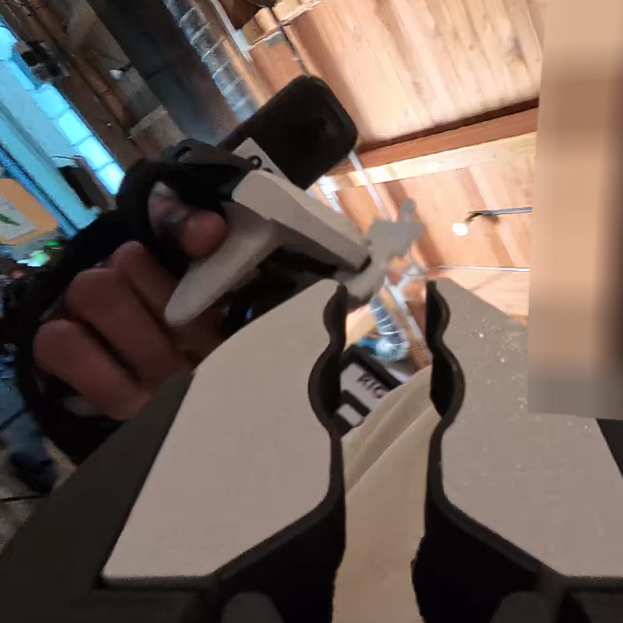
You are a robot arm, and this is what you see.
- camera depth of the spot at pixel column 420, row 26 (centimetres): 328.9
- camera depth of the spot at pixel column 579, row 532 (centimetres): 6.2
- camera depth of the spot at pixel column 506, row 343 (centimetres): 9.7
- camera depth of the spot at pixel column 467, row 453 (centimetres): 7.5
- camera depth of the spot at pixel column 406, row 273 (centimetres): 490.1
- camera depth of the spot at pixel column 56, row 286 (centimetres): 24.1
